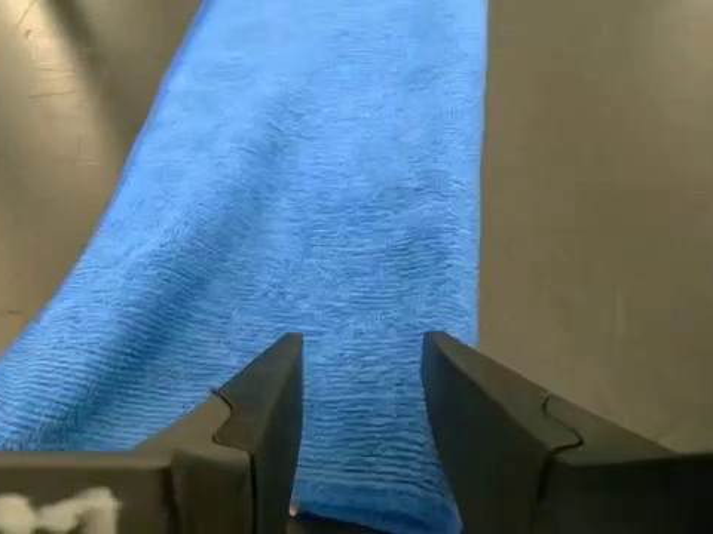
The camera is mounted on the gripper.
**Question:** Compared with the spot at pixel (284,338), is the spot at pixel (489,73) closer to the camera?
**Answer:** no

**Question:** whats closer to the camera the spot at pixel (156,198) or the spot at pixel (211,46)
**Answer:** the spot at pixel (156,198)

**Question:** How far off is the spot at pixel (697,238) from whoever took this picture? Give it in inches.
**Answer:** ~5.9 inches

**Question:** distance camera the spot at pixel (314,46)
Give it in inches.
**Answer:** ~8.4 inches

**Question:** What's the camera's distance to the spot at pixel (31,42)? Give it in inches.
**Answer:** ~10.3 inches

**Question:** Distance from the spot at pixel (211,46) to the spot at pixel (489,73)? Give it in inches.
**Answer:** ~5.0 inches

